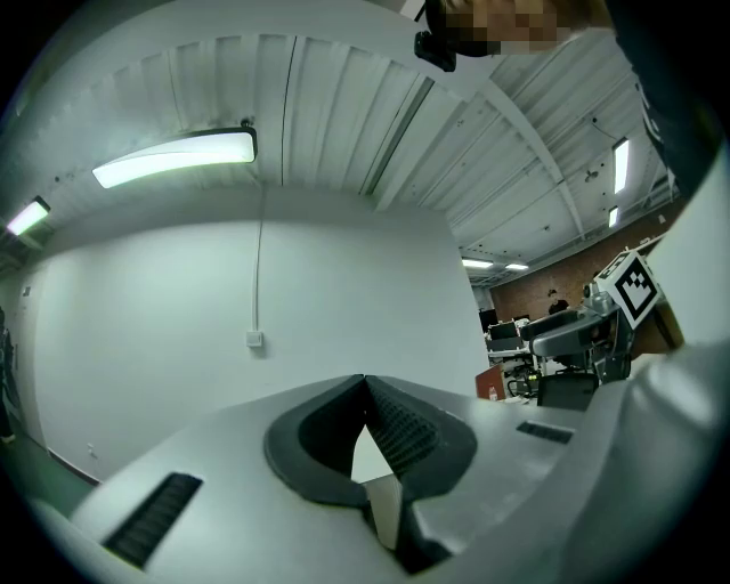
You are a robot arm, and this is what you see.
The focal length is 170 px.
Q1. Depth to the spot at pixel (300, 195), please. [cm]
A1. 136.2 cm from the camera.

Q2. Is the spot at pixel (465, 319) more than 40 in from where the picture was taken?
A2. Yes.

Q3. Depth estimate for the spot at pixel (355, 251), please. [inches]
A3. I'd say 53.7 in.

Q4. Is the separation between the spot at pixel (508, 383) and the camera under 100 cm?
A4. No.

